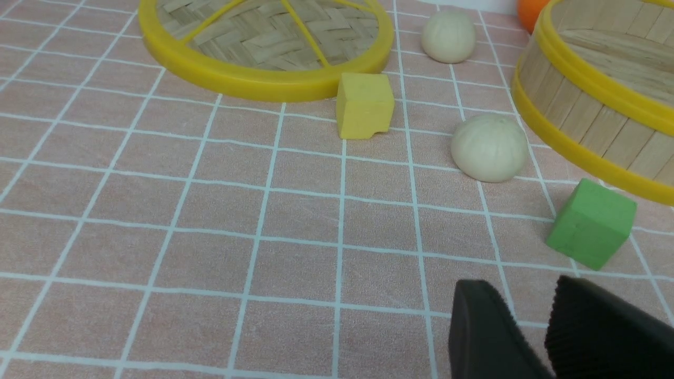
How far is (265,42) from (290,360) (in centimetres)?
25.7

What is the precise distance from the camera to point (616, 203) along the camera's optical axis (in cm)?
28.3

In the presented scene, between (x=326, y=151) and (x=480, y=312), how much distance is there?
0.822 ft

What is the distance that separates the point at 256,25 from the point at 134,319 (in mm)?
257

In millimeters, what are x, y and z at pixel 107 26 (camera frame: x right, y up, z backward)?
(-200, 146, -412)

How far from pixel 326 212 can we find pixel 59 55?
0.838 ft

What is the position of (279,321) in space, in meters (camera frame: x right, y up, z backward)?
(-0.030, -0.064, -0.242)

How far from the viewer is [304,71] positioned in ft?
1.229

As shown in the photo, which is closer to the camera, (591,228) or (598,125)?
(591,228)

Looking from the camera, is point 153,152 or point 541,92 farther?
point 541,92

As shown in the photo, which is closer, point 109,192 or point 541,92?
point 109,192

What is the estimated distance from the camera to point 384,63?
41.9cm

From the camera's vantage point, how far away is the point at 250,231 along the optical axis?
0.280 meters

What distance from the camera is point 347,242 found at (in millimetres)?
285

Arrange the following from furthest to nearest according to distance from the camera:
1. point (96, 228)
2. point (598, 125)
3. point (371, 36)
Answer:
point (371, 36) → point (598, 125) → point (96, 228)

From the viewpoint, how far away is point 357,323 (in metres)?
0.248

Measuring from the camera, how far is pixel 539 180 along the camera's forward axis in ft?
1.147

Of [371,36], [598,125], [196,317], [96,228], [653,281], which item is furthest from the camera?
[371,36]

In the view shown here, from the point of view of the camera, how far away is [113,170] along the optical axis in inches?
11.74

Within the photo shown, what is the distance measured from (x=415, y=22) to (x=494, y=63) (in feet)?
0.313

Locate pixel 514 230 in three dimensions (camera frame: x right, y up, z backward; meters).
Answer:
(0.114, -0.023, -0.310)

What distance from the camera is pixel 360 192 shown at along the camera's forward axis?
1.037ft

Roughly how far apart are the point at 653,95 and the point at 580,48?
7.8 centimetres
